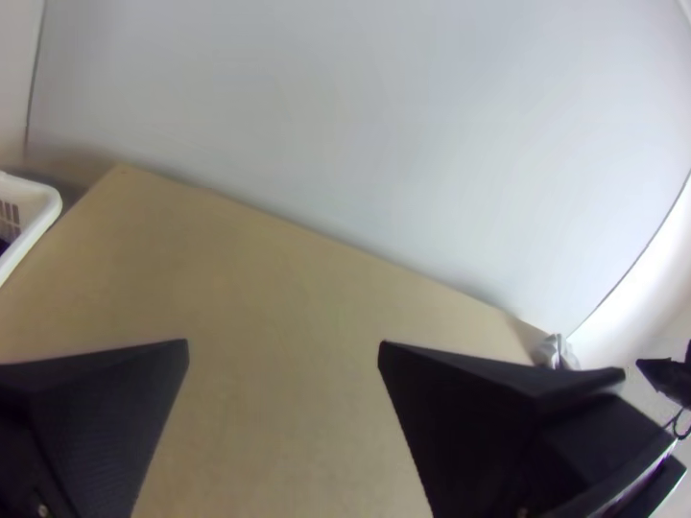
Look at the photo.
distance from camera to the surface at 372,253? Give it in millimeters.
That's 777 mm.

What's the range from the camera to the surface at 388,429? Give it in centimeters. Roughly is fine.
36 cm or so.

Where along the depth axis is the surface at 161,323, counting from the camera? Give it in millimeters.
It's 313 mm away.

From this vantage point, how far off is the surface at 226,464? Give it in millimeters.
Its depth is about 242 mm.

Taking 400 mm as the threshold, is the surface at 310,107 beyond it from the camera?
Yes

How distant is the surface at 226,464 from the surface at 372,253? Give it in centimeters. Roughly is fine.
Just about 59 cm.

